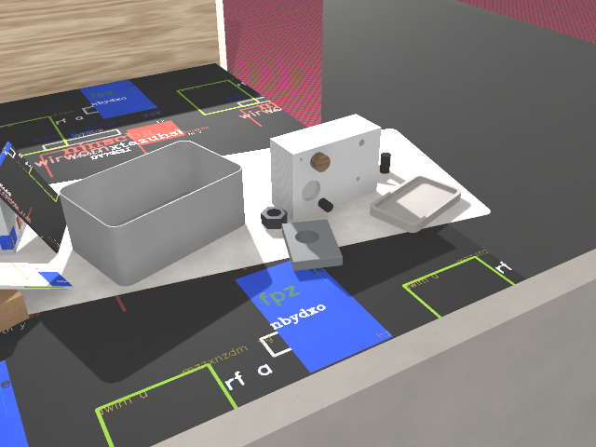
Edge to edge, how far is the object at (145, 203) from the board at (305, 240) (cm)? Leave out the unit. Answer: 5.7
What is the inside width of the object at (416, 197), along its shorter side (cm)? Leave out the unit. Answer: 7.0
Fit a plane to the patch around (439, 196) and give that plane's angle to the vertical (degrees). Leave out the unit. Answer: 89
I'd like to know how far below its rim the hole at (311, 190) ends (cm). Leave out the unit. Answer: 0.9
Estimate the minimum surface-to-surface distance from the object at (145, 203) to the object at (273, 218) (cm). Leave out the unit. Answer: 2.3
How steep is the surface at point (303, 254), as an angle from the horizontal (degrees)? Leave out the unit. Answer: 0
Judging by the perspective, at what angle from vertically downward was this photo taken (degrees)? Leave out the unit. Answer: 57
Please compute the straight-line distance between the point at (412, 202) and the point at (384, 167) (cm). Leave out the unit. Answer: 10.3
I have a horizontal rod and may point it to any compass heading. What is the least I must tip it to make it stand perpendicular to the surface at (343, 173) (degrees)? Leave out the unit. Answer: 0
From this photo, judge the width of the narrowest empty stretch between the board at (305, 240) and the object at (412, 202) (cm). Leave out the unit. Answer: 7.1
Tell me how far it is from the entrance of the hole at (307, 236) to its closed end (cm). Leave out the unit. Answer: 1.2
